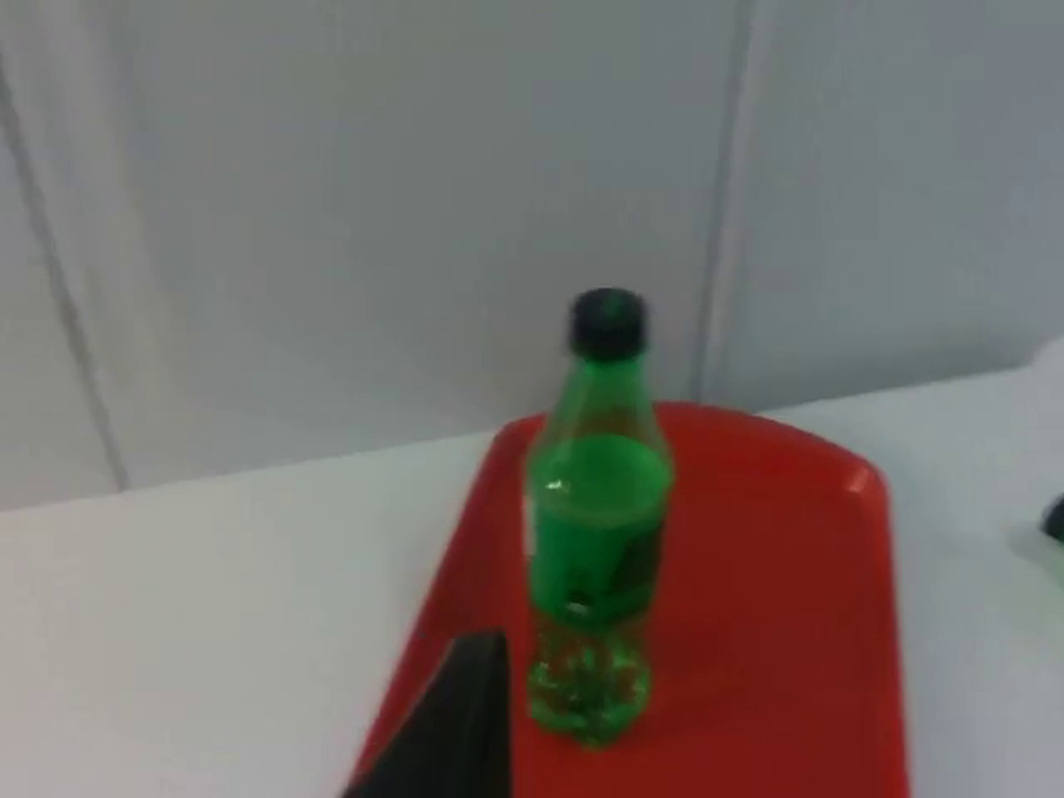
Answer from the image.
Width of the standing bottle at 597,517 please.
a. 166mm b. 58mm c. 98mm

b

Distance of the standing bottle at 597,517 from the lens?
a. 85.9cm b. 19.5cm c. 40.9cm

c

